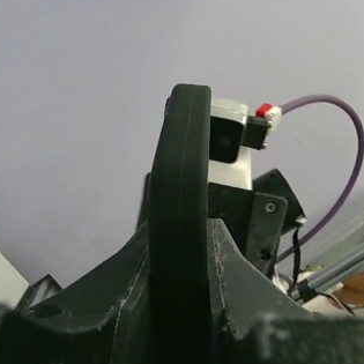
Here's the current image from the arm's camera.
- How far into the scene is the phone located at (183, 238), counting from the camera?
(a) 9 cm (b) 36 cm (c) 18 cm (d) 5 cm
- (a)
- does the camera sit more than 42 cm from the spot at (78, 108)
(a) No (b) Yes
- (b)
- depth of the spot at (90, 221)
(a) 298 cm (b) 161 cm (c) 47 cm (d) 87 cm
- (d)
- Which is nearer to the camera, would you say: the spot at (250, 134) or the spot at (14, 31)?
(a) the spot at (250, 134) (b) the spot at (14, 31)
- (a)
